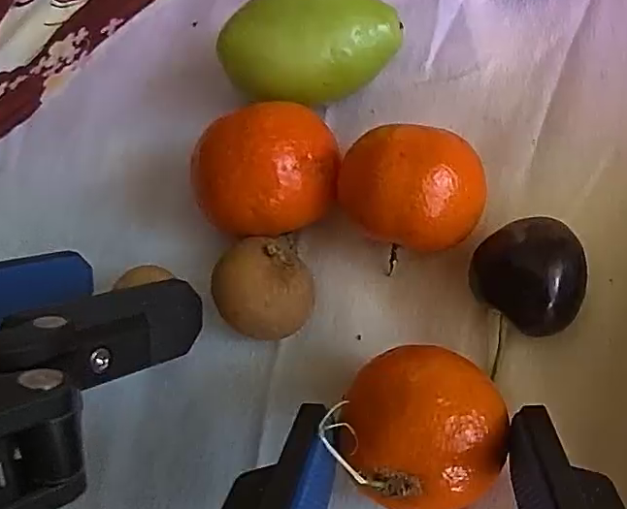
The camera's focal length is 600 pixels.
Would you say the point at (525, 274) is behind the point at (75, 111), depth-wise, from the camera's view? Nope.
What is the distance between the camera and the point at (431, 222) in centimetres? 13.6 centimeters.
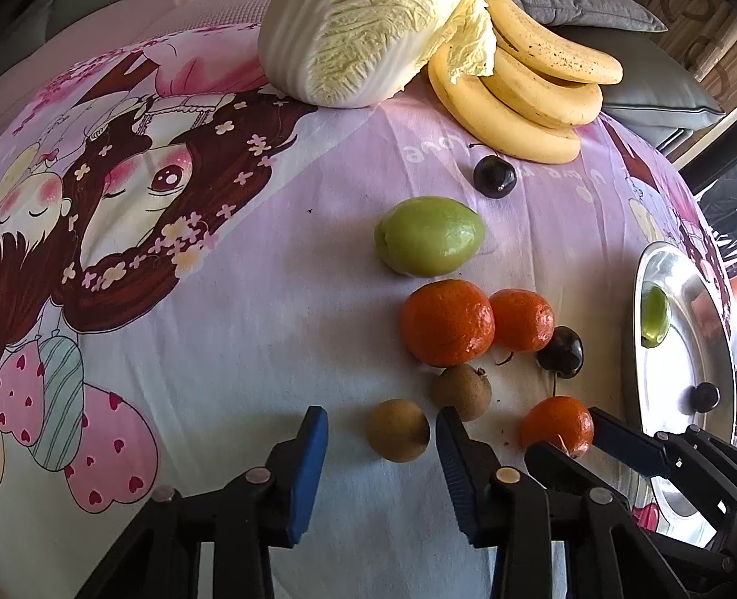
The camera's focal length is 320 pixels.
Would you say the point at (260, 162) is behind the point at (426, 129), depth-wise, from the camera's view? Nope.
What is the distance between the camera and the point at (129, 492) in centimetres? 9.6 centimeters.
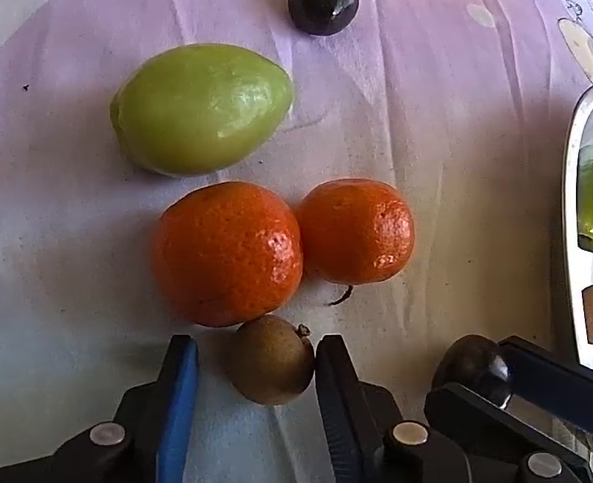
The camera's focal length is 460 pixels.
Would you say the point at (441, 356) is behind the point at (67, 381), depth-wise, from the camera's view? Yep.
What is the distance between the camera and the point at (446, 290) in centimetres? 15.8 centimeters.
